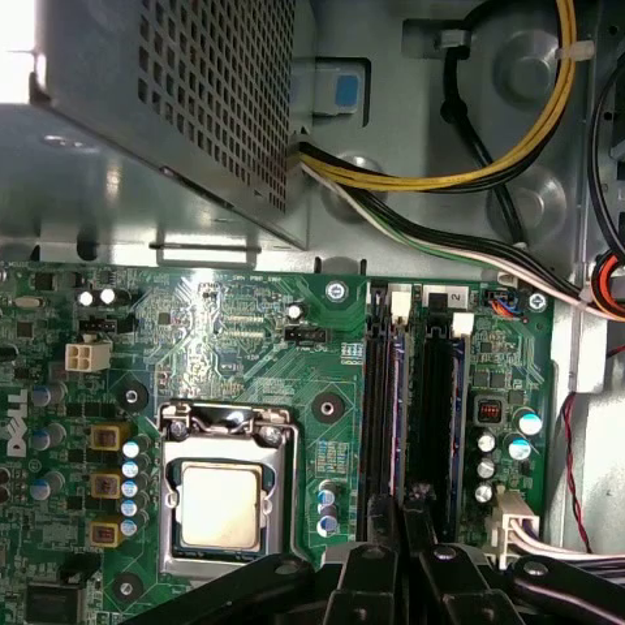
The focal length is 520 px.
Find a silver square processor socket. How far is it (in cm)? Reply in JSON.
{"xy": [218, 513], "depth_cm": 19.0}
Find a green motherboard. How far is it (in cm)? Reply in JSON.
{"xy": [78, 358], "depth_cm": 18.6}
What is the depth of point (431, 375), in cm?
18.2
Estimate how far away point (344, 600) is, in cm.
8.1
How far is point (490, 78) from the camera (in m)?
0.196
